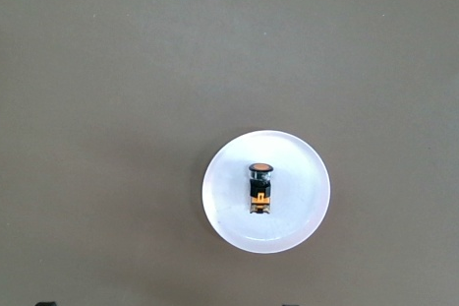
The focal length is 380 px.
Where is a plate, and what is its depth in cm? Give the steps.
Position in the image: (301, 186)
Endpoints: (202, 191), (329, 191)
Apparent size = 329 - 202 = 127 px
Physical size ~ 18.4 cm
Distance from the camera = focal length * physical size / apparent size = 380 * 18.4 / 127 = 55.1 cm
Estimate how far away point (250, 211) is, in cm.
55.1
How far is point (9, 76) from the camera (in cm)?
55.6
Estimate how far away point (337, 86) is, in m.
0.53
